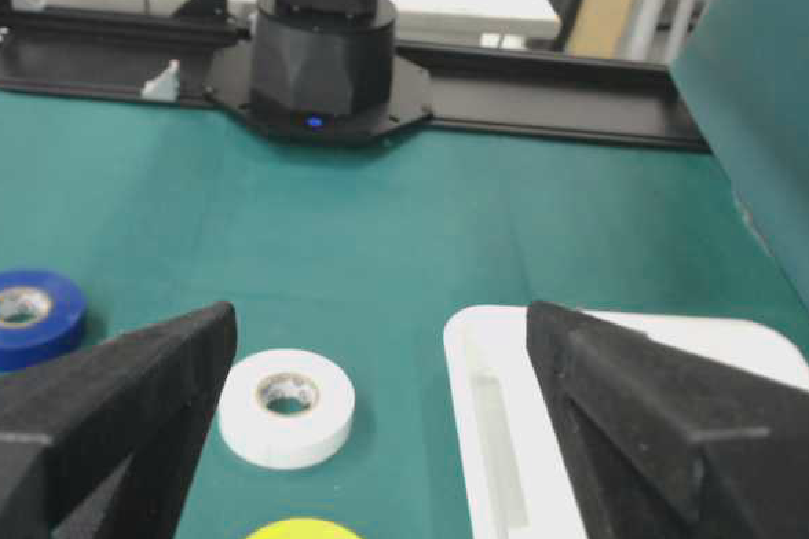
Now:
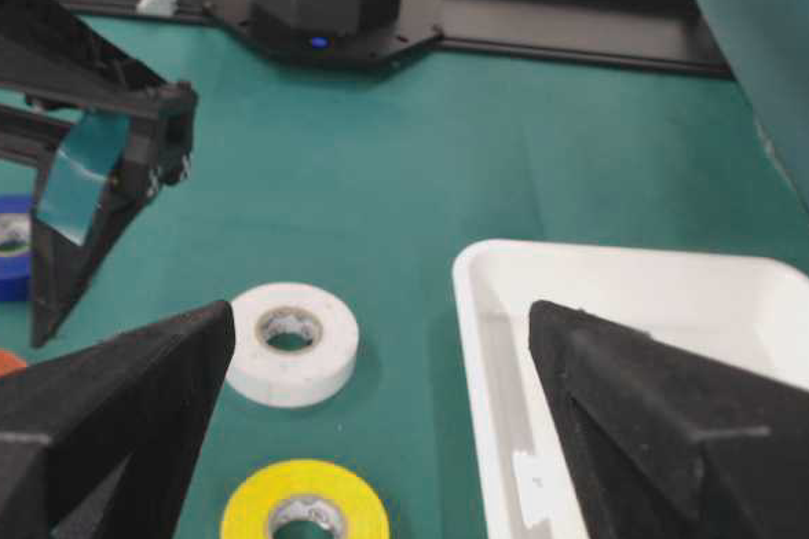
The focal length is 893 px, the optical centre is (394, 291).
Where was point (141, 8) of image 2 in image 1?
[145, 94]
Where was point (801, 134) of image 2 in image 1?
[776, 203]
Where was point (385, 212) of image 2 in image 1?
[379, 282]
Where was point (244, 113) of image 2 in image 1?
[243, 190]
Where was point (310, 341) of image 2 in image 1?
[307, 405]
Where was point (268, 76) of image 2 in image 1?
[267, 155]
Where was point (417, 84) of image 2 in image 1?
[409, 161]
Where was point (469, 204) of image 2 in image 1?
[460, 273]
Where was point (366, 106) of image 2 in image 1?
[360, 183]
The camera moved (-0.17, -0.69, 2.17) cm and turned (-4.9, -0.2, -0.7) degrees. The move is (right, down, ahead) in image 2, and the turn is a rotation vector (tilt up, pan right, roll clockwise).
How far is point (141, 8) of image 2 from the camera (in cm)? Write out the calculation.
Same point in image 1: (145, 94)
Lens distortion: small
Corrected for the turn = (145, 94) rotated by (4.9, 0.2, 0.7) degrees = (146, 9)
Shift in x = 146 - 141 = 5 px, too small to triangulate
Depth by eye ≈ 71.0 cm
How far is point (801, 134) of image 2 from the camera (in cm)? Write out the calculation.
Same point in image 1: (776, 203)
Lens distortion: small
Corrected for the turn = (776, 203) rotated by (4.9, 0.2, 0.7) degrees = (786, 130)
Shift in x = 786 - 801 = -15 px
Pixels from centre = 786 - 394 = 392 px
Depth = (focal length × move right - pixels from centre × move ahead) / shift = (893 × (-0.17) - 392 × 2.17) / (-15) = (-151.81 - 850.64) / (-15) = -1002.45 / (-15) = 66.8 cm
